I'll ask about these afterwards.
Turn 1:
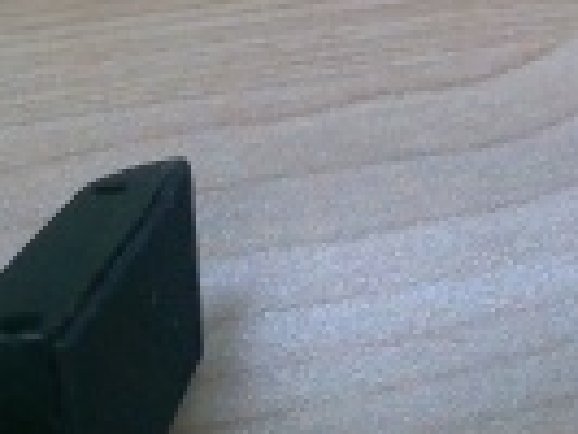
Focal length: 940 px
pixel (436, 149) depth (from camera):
12 cm.
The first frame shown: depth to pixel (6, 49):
13 cm.
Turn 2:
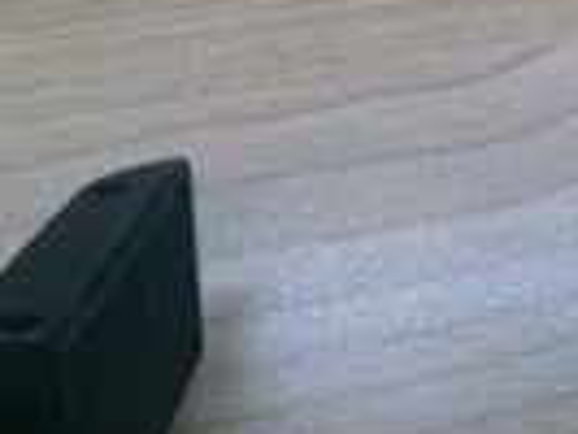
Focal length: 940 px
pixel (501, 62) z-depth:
12 cm.
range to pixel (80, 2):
13 cm.
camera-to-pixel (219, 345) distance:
11 cm.
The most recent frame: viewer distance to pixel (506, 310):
11 cm.
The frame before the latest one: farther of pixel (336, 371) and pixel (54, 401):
Pixel (336, 371).
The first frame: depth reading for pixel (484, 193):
11 cm.
